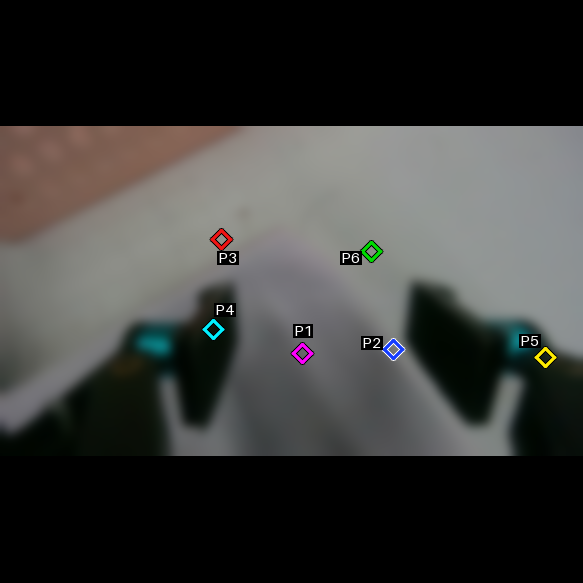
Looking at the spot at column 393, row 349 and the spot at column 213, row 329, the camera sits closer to the spot at column 213, row 329.
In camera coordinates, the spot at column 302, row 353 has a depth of 13.4 cm.
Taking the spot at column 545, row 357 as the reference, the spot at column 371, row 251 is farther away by 8.7 cm.
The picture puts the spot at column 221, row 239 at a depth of 16.1 cm.
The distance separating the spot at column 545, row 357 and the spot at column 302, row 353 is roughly 8.7 cm.
